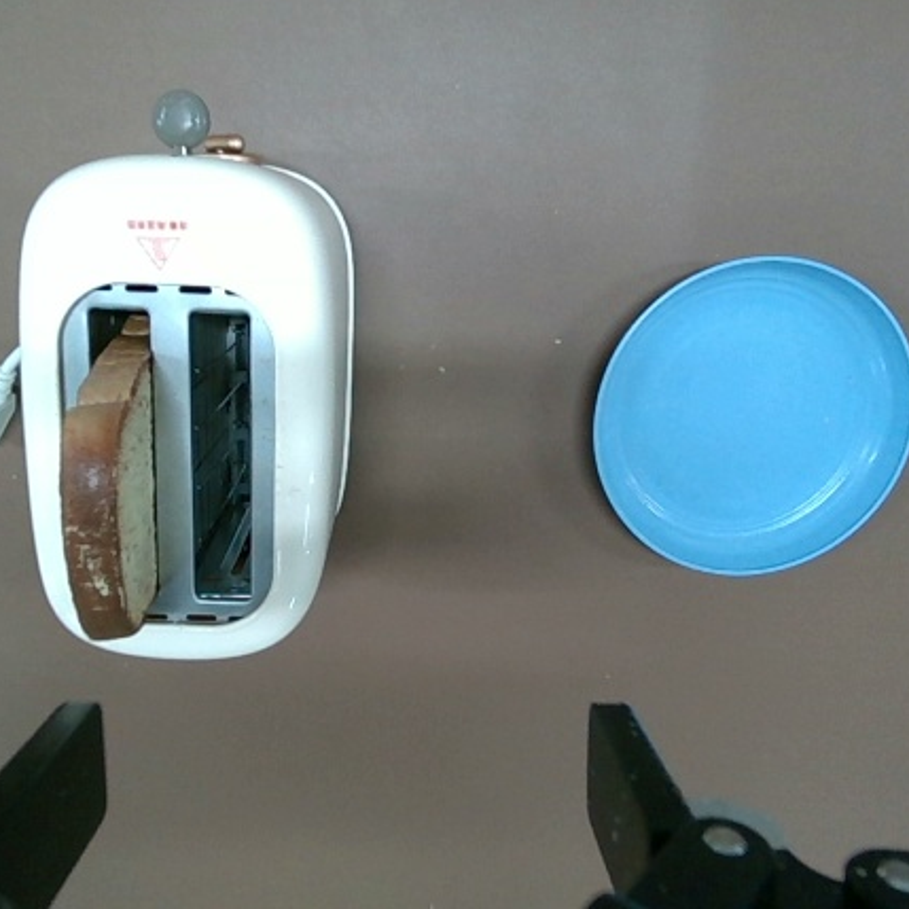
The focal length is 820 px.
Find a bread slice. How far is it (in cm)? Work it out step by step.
Pixel: (109, 422)
Opposite edges: (104, 351), (112, 639)
Apparent size = √((112 - 104)² + (639 - 351)²) = 288 px
Physical size ≈ 11.1 cm
Depth = focal length × physical size / apparent size = 820 × 11.1 / 288 = 31.6 cm
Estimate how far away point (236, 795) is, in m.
0.573
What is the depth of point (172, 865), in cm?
58.6
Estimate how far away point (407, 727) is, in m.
0.562
